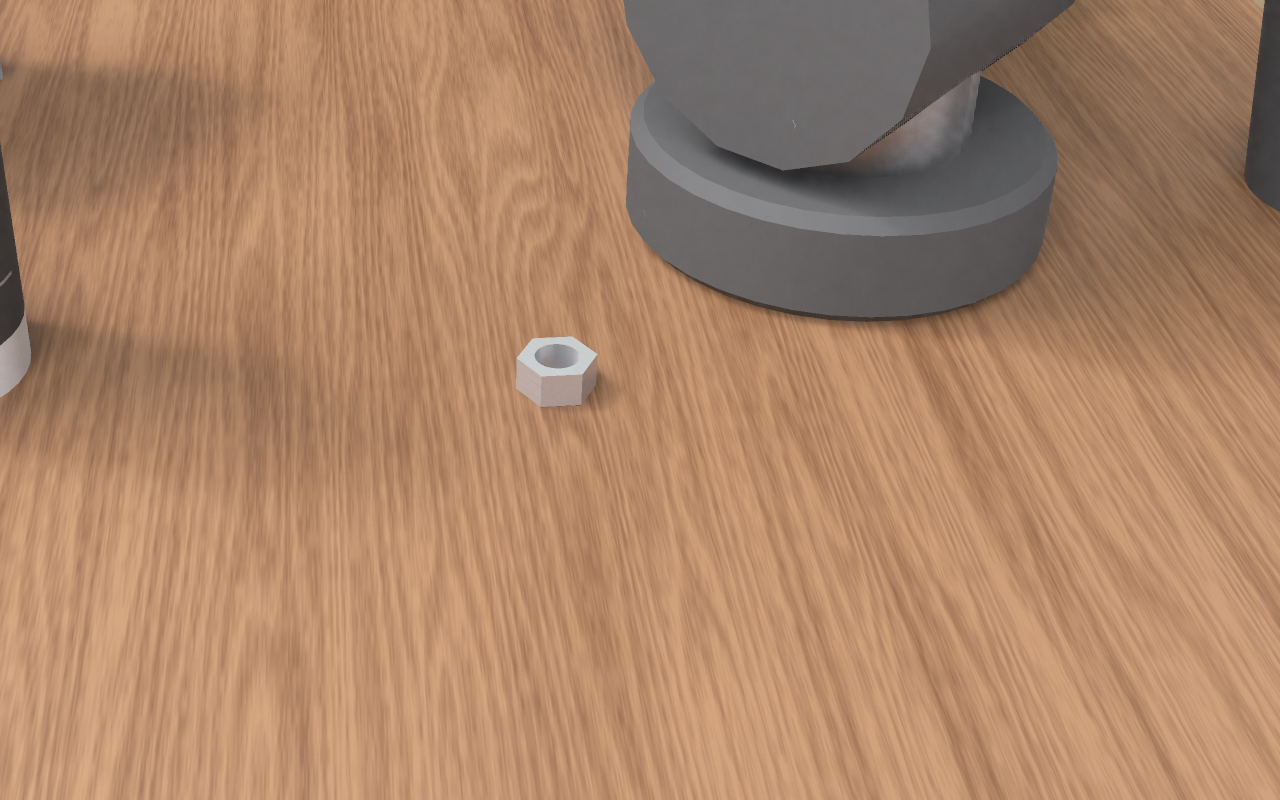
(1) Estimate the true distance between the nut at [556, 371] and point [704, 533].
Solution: 0.068 metres
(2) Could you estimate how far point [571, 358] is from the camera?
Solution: 0.522 metres
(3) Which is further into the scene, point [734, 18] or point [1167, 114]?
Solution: Point [1167, 114]
